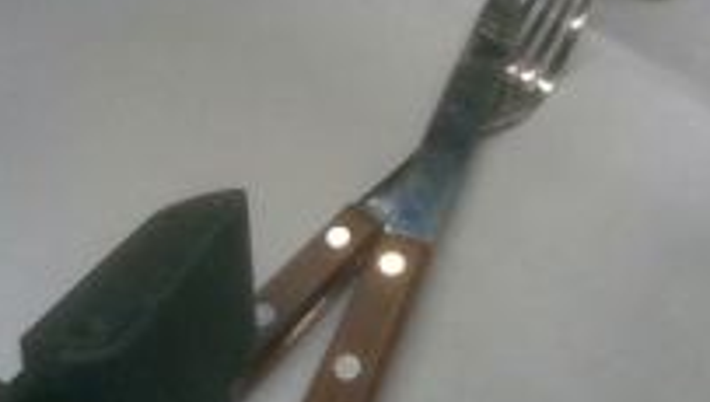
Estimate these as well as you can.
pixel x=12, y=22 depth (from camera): 10.8 inches
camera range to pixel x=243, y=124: 9.1 inches
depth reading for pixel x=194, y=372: 3.2 inches
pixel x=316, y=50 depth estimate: 9.7 inches
